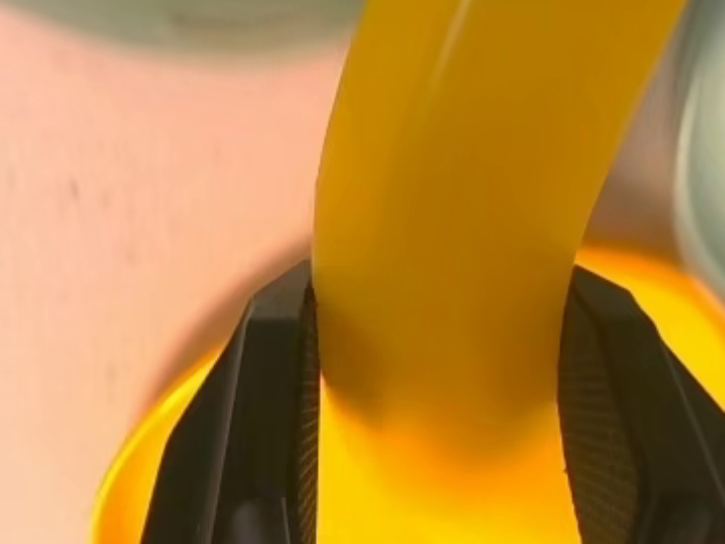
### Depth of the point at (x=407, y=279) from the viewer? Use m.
0.101 m.

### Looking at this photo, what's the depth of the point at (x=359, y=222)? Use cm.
10.1 cm.

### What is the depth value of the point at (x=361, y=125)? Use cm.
9.7 cm.

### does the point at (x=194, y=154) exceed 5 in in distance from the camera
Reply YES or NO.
YES.

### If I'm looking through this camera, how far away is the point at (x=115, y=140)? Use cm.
16.8 cm.

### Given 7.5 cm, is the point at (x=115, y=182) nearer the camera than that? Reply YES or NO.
NO.

